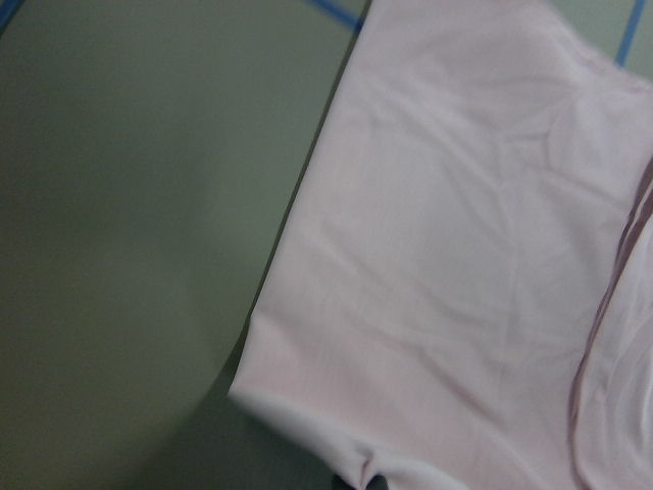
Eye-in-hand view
The actual distance between the spot at [17, 124] and the spot at [341, 437] is close to 27.3 centimetres.
The distance of the spot at [396, 206] from the spot at [137, 389] is about 20.4 centimetres.
Seen from the camera, the spot at [341, 437] lies at a depth of 30.7 centimetres.
